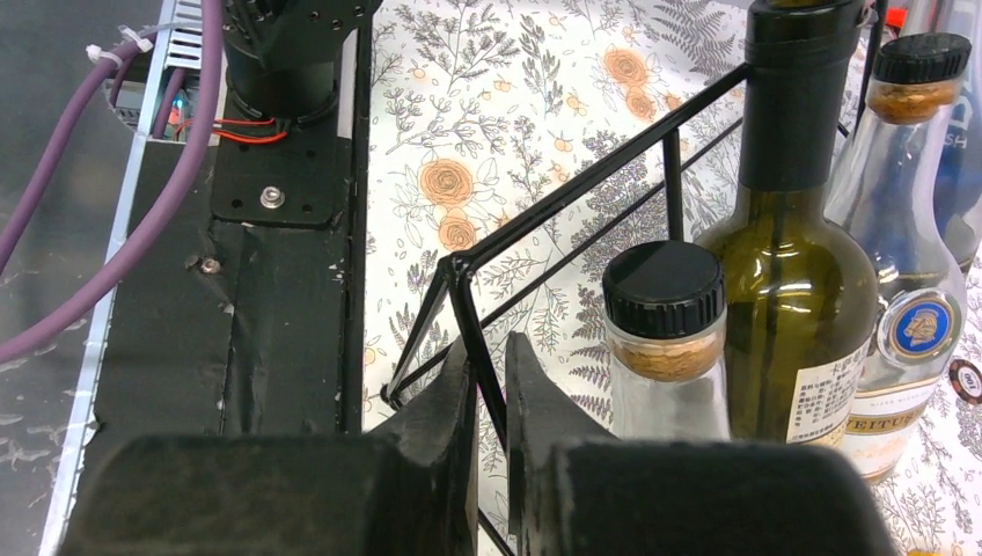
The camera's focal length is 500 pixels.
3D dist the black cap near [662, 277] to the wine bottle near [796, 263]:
82 millimeters
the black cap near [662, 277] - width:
28 millimeters
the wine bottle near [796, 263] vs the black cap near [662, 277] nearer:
the black cap
